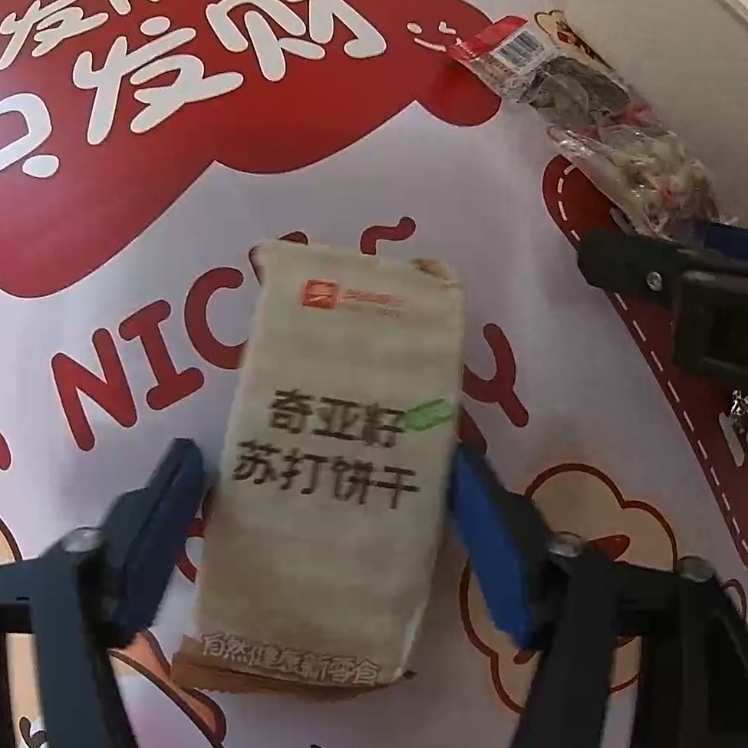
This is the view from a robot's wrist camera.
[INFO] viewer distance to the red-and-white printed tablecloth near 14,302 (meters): 0.137
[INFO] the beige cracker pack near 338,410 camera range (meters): 0.116
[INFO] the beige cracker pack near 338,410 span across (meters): 0.056
